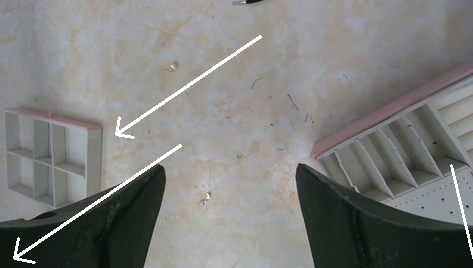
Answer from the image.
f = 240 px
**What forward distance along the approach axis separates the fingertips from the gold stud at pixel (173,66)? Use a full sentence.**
For the fingertips to be even with the gold stud at pixel (173,66), the arm must advance 22.6 cm.

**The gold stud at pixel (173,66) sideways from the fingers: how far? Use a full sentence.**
Relative to the jaws, the side-to-side position of the gold stud at pixel (173,66) is 8.8 cm left.

